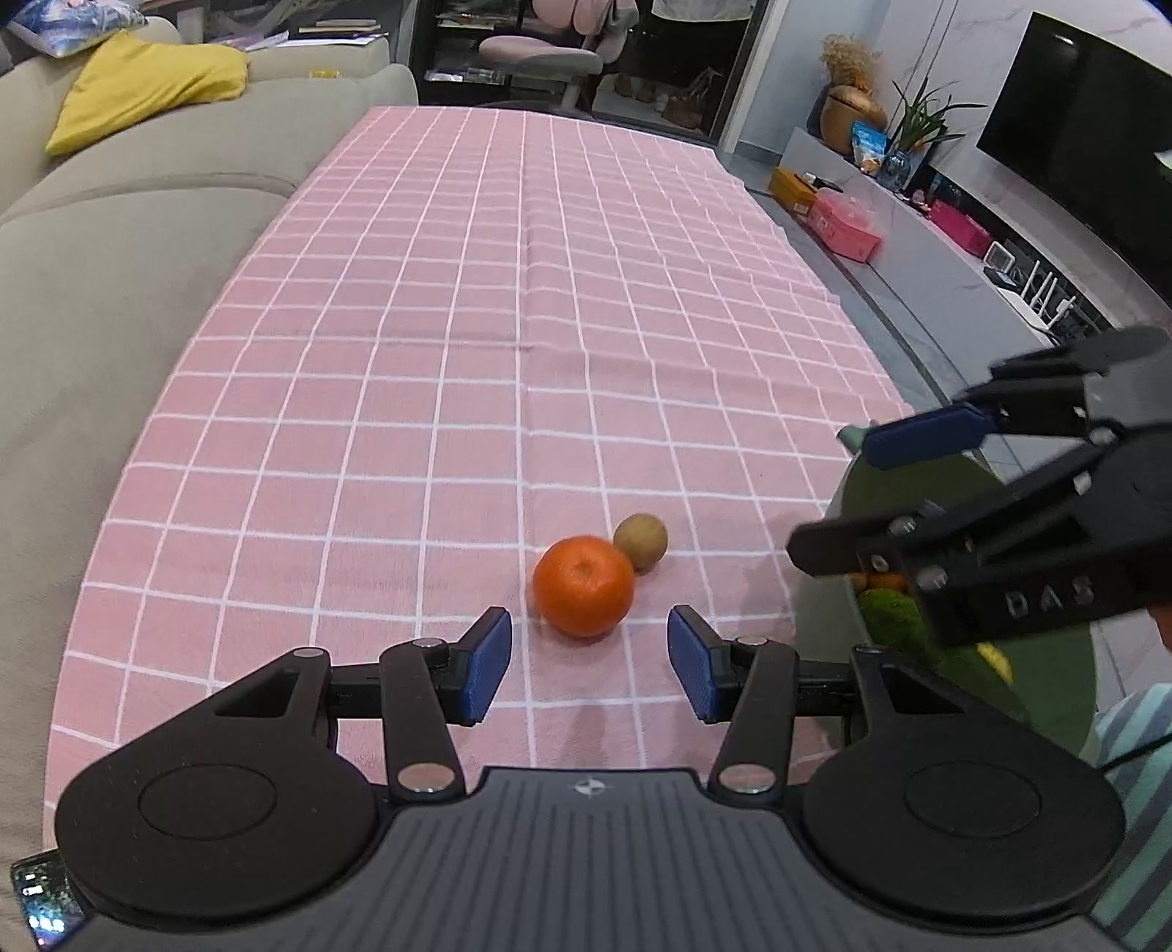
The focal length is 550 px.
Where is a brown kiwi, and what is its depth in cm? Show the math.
Location: (642, 543)
Endpoints: (625, 519), (660, 559)
Span in pixels = √((660 − 625)² + (559 − 519)²) = 53 px
True span ≈ 2.6 cm
Distance = focal length × true span ÷ span in pixels = 550 × 2.6 ÷ 53 = 27.0 cm
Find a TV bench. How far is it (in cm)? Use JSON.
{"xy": [953, 250], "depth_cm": 139.9}
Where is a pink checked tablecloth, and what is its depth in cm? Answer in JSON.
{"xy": [513, 330], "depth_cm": 36.3}
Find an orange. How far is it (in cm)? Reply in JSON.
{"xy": [583, 586], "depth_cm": 21.8}
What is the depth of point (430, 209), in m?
0.469
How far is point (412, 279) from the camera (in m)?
0.383
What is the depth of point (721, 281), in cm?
48.6
